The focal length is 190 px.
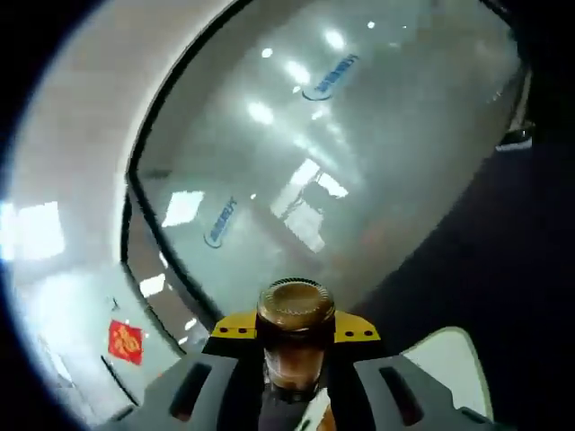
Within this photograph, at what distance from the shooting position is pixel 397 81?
0.411 m

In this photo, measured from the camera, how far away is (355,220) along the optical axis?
21.02 inches

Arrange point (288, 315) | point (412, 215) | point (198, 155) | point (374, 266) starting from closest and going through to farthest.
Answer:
point (288, 315) < point (412, 215) < point (374, 266) < point (198, 155)

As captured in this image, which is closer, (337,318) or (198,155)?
(337,318)

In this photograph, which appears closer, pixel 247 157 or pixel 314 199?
pixel 314 199

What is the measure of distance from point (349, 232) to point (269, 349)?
492 mm

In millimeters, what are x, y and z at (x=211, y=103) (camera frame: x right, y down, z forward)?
(-383, -525, 664)

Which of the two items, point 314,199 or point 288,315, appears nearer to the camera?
point 288,315

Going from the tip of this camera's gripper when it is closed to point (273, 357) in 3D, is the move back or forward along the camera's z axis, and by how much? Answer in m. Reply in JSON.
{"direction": "back", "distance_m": 0.042}

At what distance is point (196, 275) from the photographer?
2.703ft

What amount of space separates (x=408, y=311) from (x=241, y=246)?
1.984ft

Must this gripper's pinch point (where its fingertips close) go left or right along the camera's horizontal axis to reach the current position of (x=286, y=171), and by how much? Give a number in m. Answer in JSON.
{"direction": "left", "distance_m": 0.047}

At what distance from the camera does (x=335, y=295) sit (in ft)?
1.938

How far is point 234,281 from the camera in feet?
2.407

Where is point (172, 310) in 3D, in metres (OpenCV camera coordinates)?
(-0.970, 0.692, 1.127)

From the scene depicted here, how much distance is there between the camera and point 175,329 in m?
1.181

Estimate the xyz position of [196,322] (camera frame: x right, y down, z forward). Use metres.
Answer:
(-0.699, 0.701, 1.041)

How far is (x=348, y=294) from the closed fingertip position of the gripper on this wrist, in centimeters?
50.9

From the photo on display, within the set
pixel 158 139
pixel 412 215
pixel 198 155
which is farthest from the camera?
pixel 158 139

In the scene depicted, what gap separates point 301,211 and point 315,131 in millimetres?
253

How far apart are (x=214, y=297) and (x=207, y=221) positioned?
0.377 metres

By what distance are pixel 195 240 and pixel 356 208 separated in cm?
69.7

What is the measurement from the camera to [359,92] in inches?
18.19

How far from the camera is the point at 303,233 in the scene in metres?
0.595

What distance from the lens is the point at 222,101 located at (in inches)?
25.23

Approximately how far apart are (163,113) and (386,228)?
1318 millimetres

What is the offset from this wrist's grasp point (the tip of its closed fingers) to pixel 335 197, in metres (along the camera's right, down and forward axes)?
(0.099, -0.126, 0.416)
